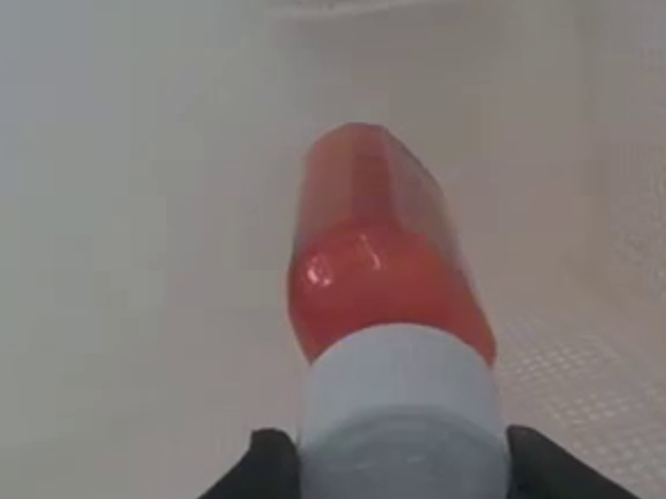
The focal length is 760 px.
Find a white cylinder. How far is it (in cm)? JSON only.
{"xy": [403, 453], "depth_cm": 9.1}
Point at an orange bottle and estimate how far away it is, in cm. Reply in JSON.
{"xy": [378, 264], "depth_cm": 10.5}
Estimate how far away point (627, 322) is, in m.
0.218
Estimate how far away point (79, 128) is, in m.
0.188
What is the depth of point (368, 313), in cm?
10.4
